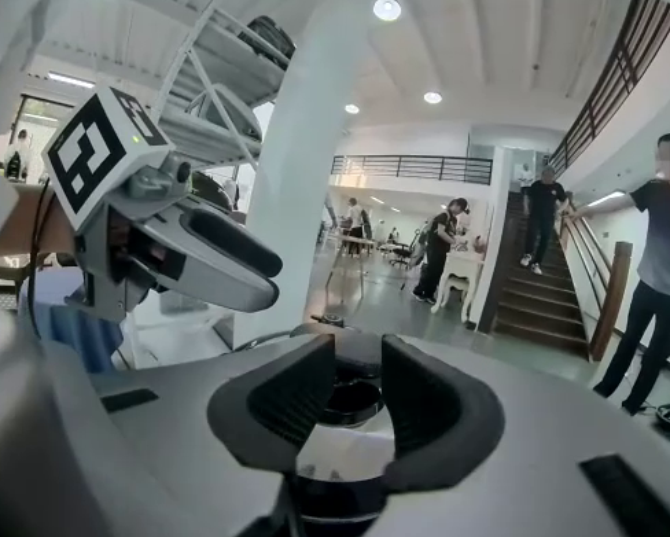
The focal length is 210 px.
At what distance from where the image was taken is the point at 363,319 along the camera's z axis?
7.192 feet

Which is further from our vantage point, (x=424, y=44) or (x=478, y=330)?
(x=424, y=44)

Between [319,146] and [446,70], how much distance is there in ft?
23.091

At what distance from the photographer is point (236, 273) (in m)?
0.127

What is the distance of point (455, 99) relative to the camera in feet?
15.482

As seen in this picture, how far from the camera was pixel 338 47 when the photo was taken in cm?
64.9

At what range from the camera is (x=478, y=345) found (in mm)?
1739

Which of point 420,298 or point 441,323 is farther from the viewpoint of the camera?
point 420,298

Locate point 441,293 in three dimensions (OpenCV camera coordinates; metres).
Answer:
(1.339, 0.347, 2.459)

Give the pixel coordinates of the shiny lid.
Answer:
(341, 445)

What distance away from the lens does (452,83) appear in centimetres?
439.2

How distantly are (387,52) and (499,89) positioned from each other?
3729 millimetres

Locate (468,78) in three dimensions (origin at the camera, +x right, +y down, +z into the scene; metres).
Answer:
(4.067, -5.742, 3.972)

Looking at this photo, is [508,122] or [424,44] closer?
[424,44]

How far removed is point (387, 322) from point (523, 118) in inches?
280.63

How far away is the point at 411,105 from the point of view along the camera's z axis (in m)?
5.635

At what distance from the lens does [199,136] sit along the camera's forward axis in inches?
33.27

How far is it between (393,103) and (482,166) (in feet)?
13.184
